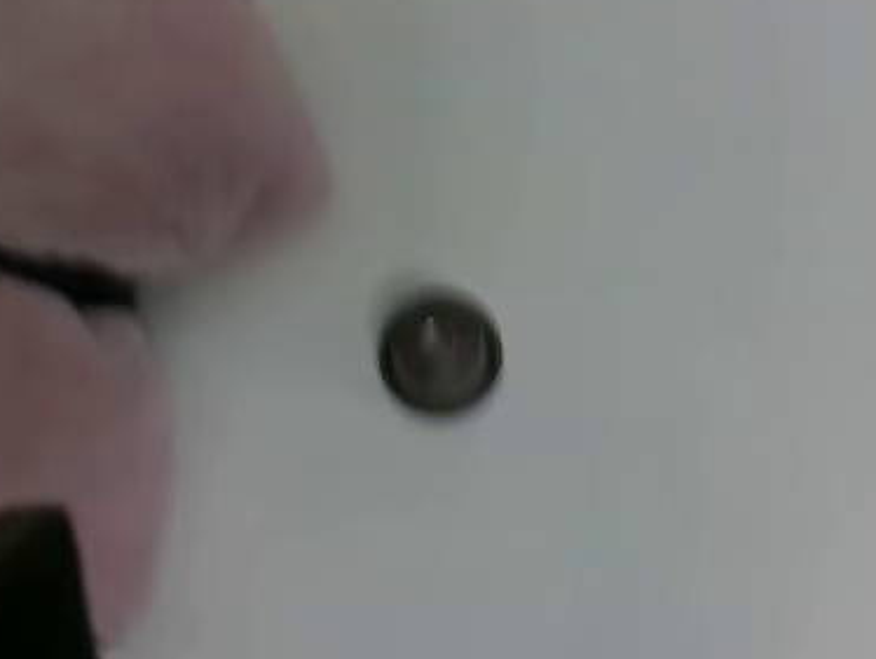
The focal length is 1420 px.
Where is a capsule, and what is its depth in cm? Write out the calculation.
Pixel: (439, 355)
Endpoints: (440, 289), (440, 416)
Span in pixels = 416 - 289 = 127 px
Actual span ≈ 3.6 cm
Distance = focal length * actual span / span in pixels = 1420 * 3.6 / 127 = 40.3 cm
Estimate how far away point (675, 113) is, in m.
0.422
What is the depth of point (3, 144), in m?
0.343
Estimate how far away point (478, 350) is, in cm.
40.4
